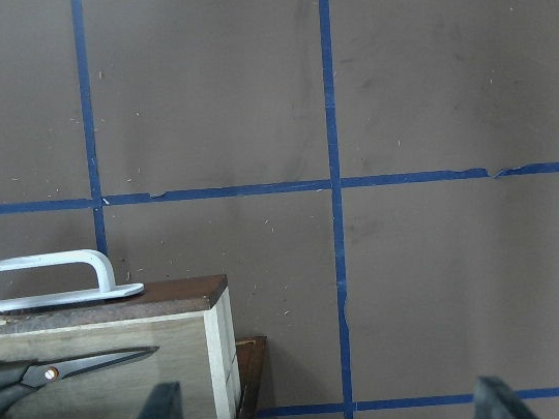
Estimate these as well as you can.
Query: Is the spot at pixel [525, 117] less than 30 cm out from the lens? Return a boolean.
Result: false
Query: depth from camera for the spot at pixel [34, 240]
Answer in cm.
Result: 49.9 cm
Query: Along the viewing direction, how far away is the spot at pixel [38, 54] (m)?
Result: 0.483 m
